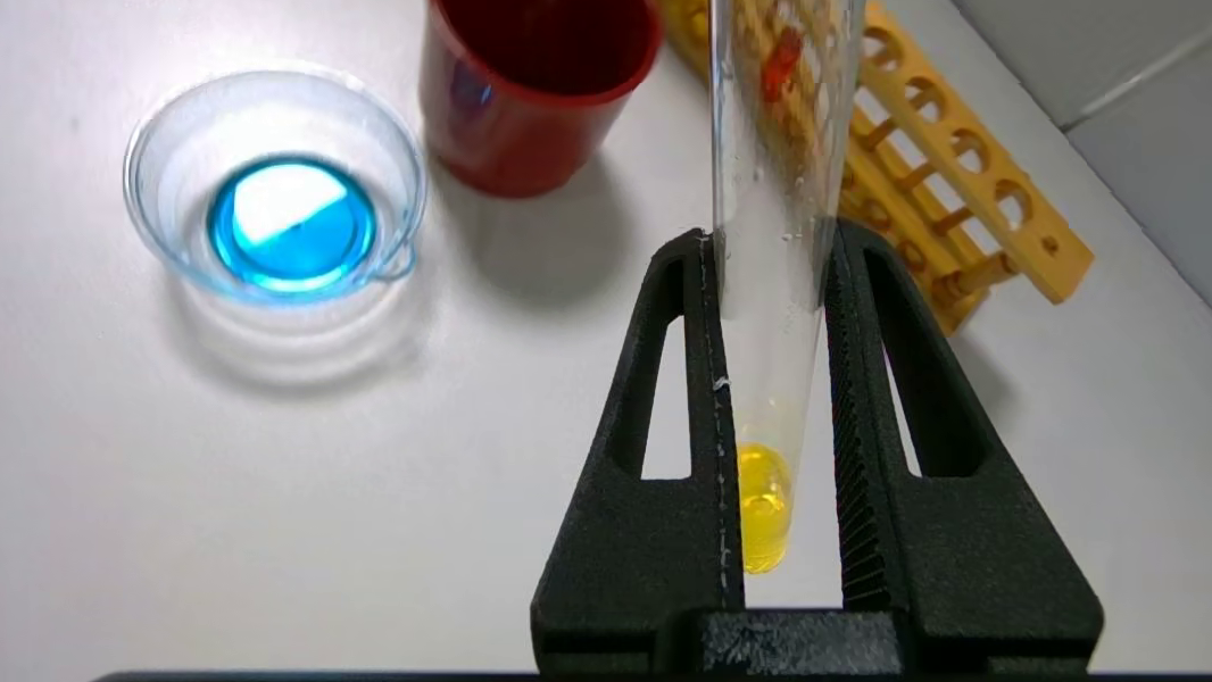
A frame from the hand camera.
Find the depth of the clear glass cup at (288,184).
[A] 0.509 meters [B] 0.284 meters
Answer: B
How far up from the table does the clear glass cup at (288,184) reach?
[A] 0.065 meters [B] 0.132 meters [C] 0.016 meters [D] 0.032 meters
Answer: D
